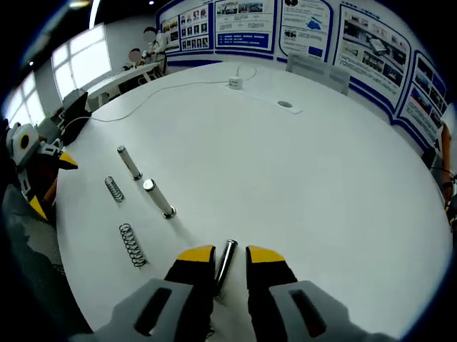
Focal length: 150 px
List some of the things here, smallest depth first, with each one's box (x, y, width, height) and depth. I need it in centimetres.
- metal pin: [143, 179, 33, 40], 11.6 cm
- metal spring: [119, 223, 29, 44], 12.5 cm
- metal pin: [214, 239, 24, 59], 12.5 cm
- metal pin: [117, 145, 25, 35], 15.0 cm
- metal spring: [105, 176, 20, 27], 17.4 cm
- white power adapter: [228, 68, 15, 22], 39.2 cm
- gray chair: [286, 53, 64, 42], 62.8 cm

